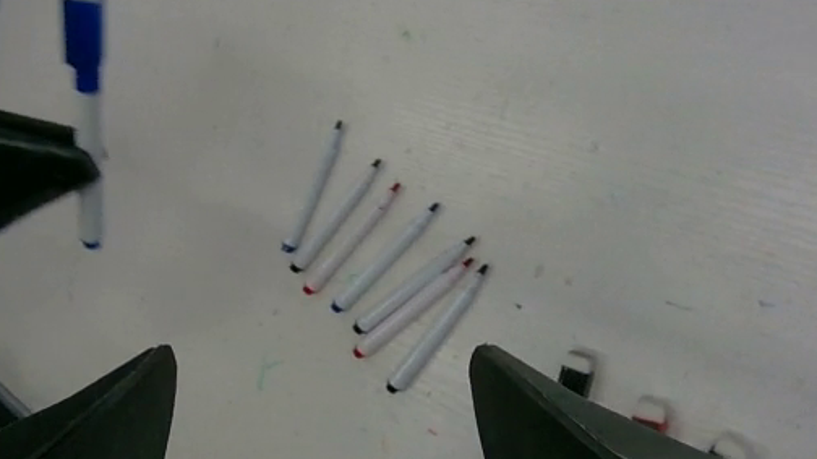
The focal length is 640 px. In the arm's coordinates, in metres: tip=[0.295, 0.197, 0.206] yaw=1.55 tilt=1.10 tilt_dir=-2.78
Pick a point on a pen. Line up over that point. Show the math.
Pen: pixel (433, 339)
Spot straight below the gripper: (566, 316)
Gap right in the image ≈ -0.068 m
Gap up in the image ≈ -0.012 m
Image right, in the arm's axes = (cos(yaw), sin(yaw)) = (cos(1.55), sin(1.55)) = (0.021, 1.000)
Image up, in the arm's axes = (-sin(yaw), cos(yaw)) = (-1.000, 0.021)
Move = gap right × image right + gap up × image up = -0.068 × (0.021, 1.000) + (-0.012) × (-1.000, 0.021) = (0.011, -0.068) m
Target = tip + move = (0.295, 0.197) + (0.011, -0.068) = (0.306, 0.129) m
Distance to move = √(0.011² + (-0.068)²) = 0.069 m
Lined up before moving (within 0.02 m)? 0.069 ≥ 0.02, so no
